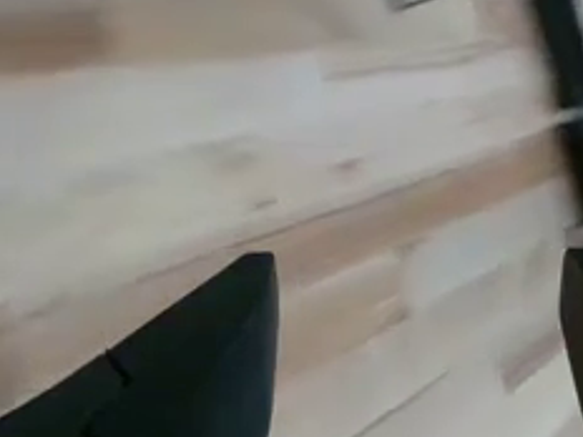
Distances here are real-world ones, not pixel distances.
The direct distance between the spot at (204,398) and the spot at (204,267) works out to 13 inches.
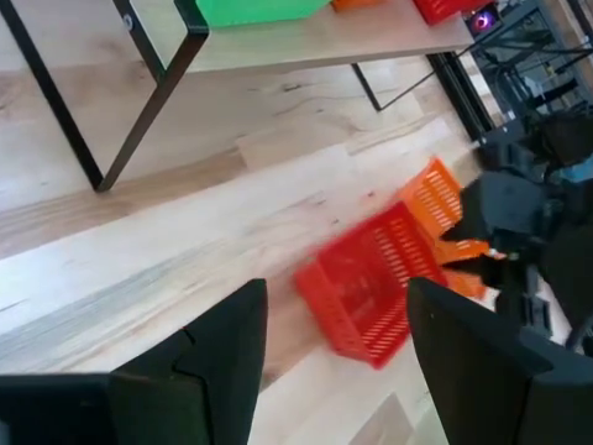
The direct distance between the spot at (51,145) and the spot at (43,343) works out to 6 inches.
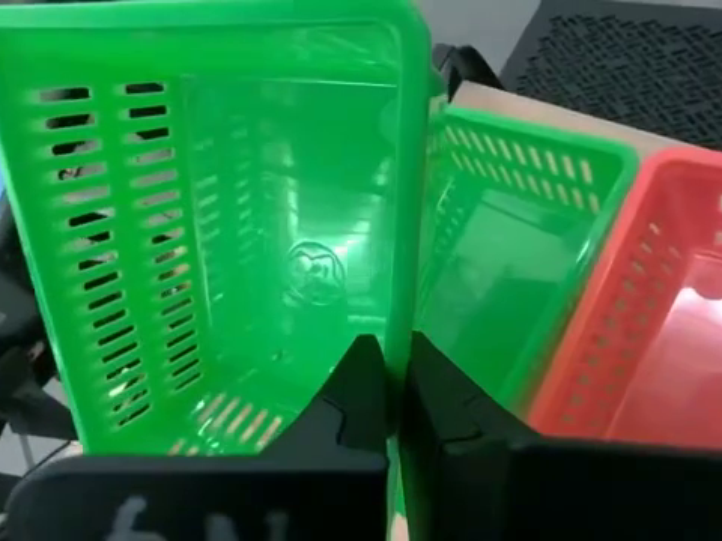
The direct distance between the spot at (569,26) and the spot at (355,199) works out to 29 inches.
